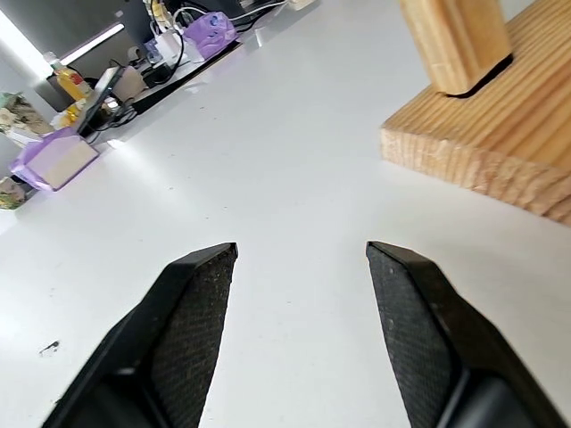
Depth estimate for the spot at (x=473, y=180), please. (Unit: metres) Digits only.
0.138
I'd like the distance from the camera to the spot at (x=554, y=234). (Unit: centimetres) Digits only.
11.0
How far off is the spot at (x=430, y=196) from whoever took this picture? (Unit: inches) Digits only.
5.9
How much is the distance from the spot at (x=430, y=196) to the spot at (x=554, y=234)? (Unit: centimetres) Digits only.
5.4
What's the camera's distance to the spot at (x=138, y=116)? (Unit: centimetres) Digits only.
61.6
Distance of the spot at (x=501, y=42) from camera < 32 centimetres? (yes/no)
yes
